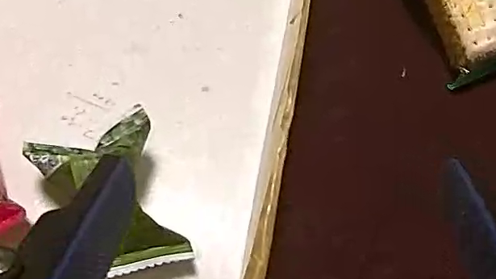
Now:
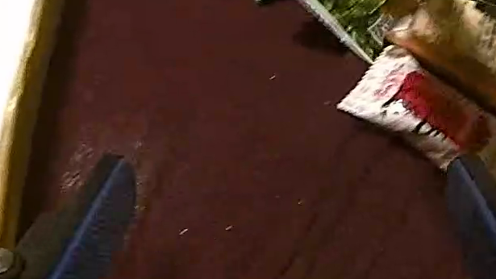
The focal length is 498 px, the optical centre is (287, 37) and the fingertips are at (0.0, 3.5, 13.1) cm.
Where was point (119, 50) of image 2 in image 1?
[335, 119]
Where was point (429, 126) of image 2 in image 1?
out of view
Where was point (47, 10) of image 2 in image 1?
[293, 79]
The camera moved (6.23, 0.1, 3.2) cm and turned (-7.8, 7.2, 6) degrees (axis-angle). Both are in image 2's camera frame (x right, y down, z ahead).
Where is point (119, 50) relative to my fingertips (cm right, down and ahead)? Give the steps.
Same point in image 1: (335, 119)
Lens distortion: small
With the camera's turn undone = (335, 119) rotated by (7.8, -7.2, -6) degrees = (277, 48)
Disparity in x = 277 − 119 = 158 px
Pixels from centre = 277 − 287 = -10 px
Depth = (focal length × move right − pixels from centre × move ahead) ÷ disparity = (498 × 6.23 − (-10) × 3.2) ÷ 158 = (3102.54 − (-32)) ÷ 158 = 3134.54 ÷ 158 = 19.8 cm
Right of the camera ≈ -6.9 cm
Down from the camera ≈ 0.5 cm
Offset = (right, down, depth) − fingertips = (-6.9, 0.5, 19.8) − (0.0, 3.5, 13.1) = (-6.9, -3.0, 6.7) cm
Is that point where the fingertips would close? no
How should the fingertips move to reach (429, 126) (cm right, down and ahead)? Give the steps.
Same point in image 1: out of view, so can't triangulate
Depth by eye ≈ 18.2 cm
Right of the camera ≈ 5.4 cm
Down from the camera ≈ 3.4 cm
Offset = (right, down, depth) − fingertips = (5.4, 3.4, 18.2) − (0.0, 3.5, 13.1) = (5.4, -0.1, 5.1) cm
Is that point where the fingertips would close? no
